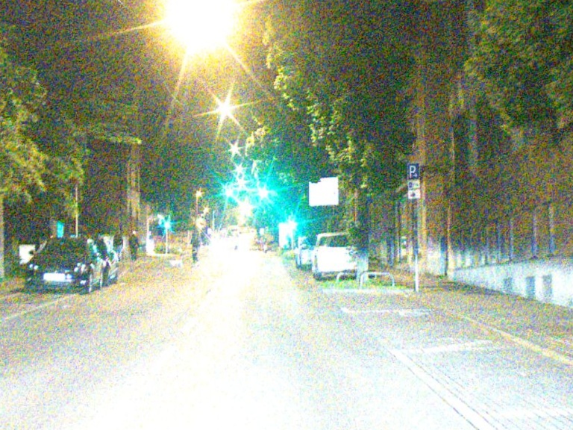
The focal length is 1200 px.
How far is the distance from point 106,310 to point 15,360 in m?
9.28

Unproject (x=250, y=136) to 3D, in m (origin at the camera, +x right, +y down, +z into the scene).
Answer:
(-1.86, -3.82, 62.05)

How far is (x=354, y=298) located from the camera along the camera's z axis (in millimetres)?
28039

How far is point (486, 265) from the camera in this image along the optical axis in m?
31.8

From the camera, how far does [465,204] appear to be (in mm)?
34873

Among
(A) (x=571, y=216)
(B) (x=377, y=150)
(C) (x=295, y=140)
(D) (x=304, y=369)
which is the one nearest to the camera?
(D) (x=304, y=369)

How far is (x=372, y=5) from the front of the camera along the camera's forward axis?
106ft

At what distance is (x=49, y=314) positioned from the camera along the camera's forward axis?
2320 cm

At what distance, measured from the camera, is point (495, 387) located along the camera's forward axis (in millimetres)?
12152

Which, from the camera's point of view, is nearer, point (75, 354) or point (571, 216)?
point (75, 354)

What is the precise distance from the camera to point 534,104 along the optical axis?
686 inches

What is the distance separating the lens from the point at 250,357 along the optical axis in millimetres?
15019

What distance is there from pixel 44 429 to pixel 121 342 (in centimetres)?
787

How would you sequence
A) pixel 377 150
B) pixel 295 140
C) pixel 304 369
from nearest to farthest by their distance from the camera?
pixel 304 369, pixel 377 150, pixel 295 140

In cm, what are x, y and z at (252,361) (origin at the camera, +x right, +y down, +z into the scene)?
(-41, 168, 1451)

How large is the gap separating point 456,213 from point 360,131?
205 inches

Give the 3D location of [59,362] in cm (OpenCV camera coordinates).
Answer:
(-273, 169, 1448)

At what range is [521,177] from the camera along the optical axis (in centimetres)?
2753

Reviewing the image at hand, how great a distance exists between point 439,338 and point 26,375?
6.79 meters

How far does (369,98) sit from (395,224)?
26.1m

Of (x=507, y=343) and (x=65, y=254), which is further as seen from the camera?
(x=65, y=254)

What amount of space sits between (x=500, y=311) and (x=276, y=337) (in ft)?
18.5

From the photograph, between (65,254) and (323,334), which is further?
(65,254)
